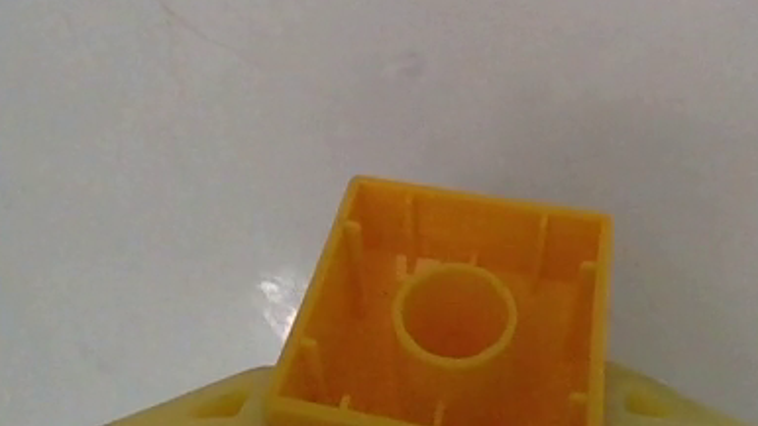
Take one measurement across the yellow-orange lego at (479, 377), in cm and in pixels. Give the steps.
Physical size ≈ 3.2 cm
Edge pixels: (289, 335), (604, 405)
Size in the image = √((604 - 289)² + (405 - 335)²) = 323 px
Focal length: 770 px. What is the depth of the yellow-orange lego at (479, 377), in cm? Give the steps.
Depth = focal length × physical size / size in the image = 770 × 3.2 / 323 = 7.6 cm
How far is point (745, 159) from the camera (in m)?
0.121
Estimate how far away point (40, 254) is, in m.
0.151
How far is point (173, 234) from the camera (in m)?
0.144
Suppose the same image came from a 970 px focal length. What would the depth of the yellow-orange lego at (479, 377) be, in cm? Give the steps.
Depth = focal length × physical size / size in the image = 970 × 3.2 / 323 = 9.6 cm
